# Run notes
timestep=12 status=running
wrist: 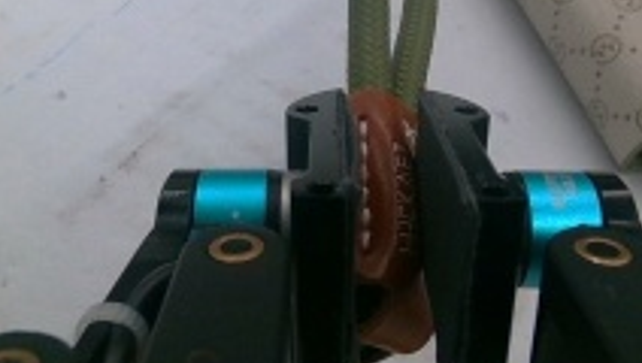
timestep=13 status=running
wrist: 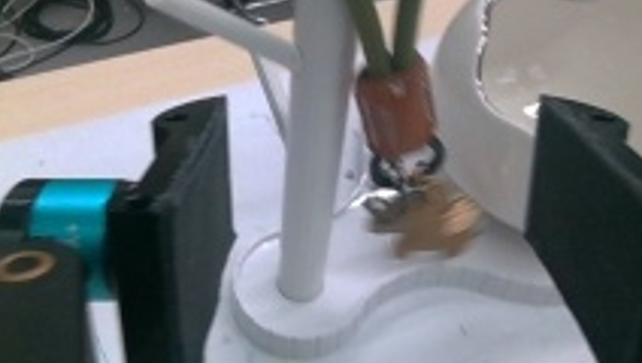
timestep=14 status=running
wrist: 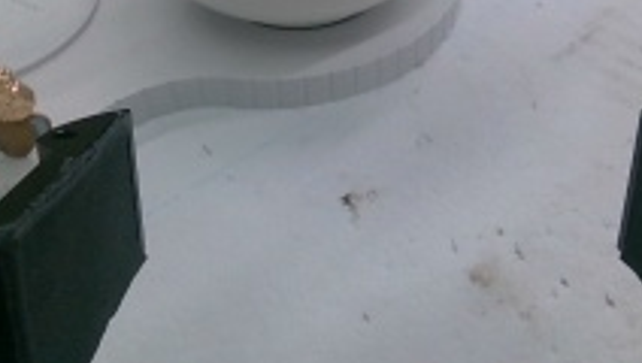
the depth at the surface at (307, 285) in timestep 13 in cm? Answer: 27.6
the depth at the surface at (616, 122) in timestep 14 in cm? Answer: 24.7
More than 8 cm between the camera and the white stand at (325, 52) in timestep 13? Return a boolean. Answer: True
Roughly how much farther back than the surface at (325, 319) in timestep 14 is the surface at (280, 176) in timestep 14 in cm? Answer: 3.5
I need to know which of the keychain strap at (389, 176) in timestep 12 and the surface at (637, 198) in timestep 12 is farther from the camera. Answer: surface at (637, 198) in timestep 12
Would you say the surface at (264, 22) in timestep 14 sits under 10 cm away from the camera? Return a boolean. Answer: False
